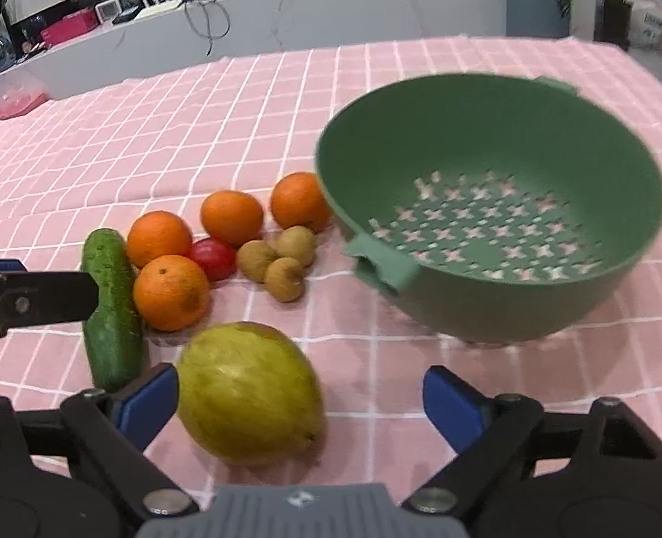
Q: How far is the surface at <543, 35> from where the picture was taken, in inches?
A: 50.7
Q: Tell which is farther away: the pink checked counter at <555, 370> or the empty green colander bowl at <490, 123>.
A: empty green colander bowl
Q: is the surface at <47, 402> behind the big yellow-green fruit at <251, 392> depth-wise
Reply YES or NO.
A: YES
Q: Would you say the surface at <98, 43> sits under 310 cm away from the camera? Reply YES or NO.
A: YES
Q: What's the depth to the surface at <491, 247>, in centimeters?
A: 27.8
